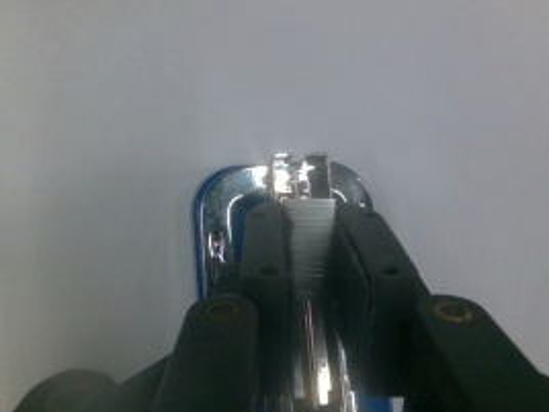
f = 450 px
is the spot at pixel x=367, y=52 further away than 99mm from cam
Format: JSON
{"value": true}
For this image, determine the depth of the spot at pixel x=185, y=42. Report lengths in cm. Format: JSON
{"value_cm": 15.6}
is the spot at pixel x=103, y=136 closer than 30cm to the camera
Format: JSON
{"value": true}
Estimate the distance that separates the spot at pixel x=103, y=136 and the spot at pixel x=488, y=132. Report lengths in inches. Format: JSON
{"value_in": 5.3}
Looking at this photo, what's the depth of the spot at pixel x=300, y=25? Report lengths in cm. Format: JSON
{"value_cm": 16.2}
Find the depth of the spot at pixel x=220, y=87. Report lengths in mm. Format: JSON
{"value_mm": 155}
